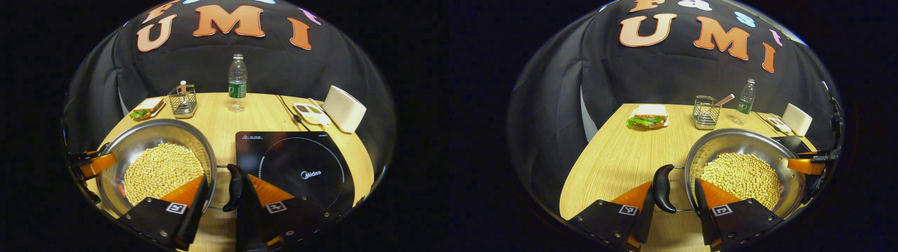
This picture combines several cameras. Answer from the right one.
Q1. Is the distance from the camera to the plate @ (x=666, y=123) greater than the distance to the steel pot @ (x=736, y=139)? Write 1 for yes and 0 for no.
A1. 1

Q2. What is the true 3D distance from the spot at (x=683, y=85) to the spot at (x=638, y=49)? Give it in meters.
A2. My estimate is 0.350 meters.

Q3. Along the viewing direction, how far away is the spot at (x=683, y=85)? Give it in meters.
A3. I'd estimate 0.587 meters.

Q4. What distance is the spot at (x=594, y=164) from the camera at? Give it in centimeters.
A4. Somewhere near 19.9 centimeters.

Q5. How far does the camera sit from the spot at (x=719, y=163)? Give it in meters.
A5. Its depth is about 0.225 meters.

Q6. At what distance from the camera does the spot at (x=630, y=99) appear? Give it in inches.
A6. The camera is 24.4 inches from the spot at (x=630, y=99).

